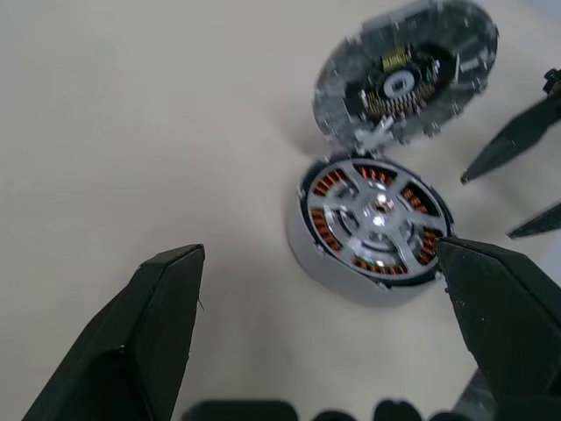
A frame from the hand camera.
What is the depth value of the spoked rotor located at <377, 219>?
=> 17.5 cm.
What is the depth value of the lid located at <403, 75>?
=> 16.7 cm.
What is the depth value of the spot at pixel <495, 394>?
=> 7.4 cm.
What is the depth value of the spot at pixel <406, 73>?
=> 16.7 cm.
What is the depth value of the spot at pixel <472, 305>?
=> 8.5 cm.
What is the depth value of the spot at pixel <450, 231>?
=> 18.1 cm.
